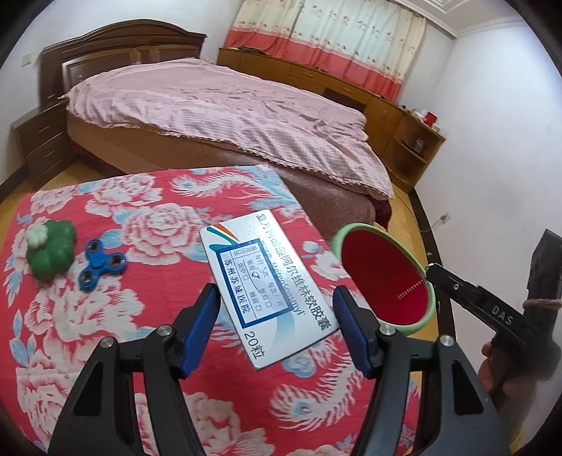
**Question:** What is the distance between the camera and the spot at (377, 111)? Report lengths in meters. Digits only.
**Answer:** 2.222

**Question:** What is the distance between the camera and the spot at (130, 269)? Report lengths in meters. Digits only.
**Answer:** 0.208

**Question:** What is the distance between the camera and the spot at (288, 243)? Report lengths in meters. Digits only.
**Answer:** 0.126

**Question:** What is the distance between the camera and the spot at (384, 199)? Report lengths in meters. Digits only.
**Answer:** 0.678

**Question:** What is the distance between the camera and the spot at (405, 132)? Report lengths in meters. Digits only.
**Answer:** 2.026

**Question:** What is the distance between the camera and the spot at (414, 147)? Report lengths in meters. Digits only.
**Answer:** 1.976

